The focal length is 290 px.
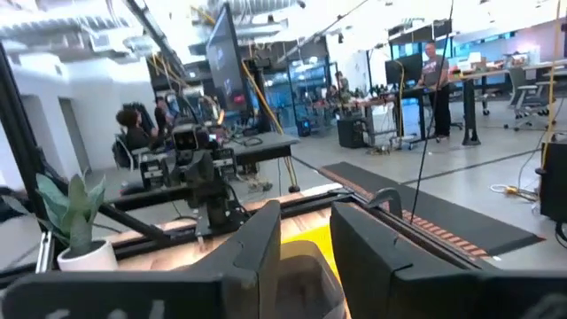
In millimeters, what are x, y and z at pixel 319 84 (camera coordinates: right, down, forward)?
(707, -1449, 5450)

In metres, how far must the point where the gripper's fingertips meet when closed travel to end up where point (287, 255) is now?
0.296

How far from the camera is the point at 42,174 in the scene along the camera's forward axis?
24.37 inches

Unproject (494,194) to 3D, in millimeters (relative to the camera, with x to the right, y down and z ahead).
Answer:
(1884, 296, 2520)

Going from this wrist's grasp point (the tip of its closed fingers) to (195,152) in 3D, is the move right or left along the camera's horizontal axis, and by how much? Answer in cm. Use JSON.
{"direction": "left", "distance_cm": 18.0}

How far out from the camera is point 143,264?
2.111ft

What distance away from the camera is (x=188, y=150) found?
58.1cm

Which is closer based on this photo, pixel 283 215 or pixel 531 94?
pixel 283 215

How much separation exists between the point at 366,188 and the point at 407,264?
127.62 inches

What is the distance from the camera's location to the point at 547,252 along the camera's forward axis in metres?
1.691

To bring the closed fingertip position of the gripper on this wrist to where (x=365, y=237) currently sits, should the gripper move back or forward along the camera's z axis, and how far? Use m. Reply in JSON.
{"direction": "back", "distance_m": 0.033}

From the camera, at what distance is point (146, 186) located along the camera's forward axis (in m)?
0.571

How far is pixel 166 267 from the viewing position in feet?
2.016

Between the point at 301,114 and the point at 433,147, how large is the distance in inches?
95.17

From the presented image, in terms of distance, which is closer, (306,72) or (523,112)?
(523,112)

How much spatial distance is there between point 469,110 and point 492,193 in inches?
79.68

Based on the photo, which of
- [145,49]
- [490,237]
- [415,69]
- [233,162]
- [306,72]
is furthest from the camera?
[306,72]

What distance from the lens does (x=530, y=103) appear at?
4179 millimetres

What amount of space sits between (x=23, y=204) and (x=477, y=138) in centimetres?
477.4

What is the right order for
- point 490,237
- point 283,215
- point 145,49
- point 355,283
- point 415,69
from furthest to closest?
point 145,49
point 415,69
point 490,237
point 283,215
point 355,283

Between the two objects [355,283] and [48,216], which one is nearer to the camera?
[355,283]

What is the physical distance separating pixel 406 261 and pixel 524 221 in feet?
8.719

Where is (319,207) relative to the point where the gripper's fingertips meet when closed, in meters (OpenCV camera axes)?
(0.091, 0.109, 0.676)

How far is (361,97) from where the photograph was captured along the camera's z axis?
16.825ft

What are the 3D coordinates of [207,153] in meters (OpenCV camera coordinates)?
(-0.146, -0.014, 0.567)

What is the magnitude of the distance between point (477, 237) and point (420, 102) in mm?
2844

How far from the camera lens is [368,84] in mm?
5282
